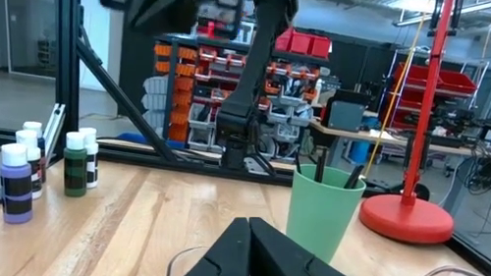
What's the distance to the purple bottle from the camera position?
[A] 170 cm [B] 18 cm [C] 38 cm [D] 80 cm

[C]

Length of the purple bottle?
[A] 10 cm [B] 7 cm

[A]

What's the distance between the green cup seen at (324,203) and the purple bottle seen at (14,168)?
[A] 37 cm [B] 69 cm [C] 128 cm

[A]

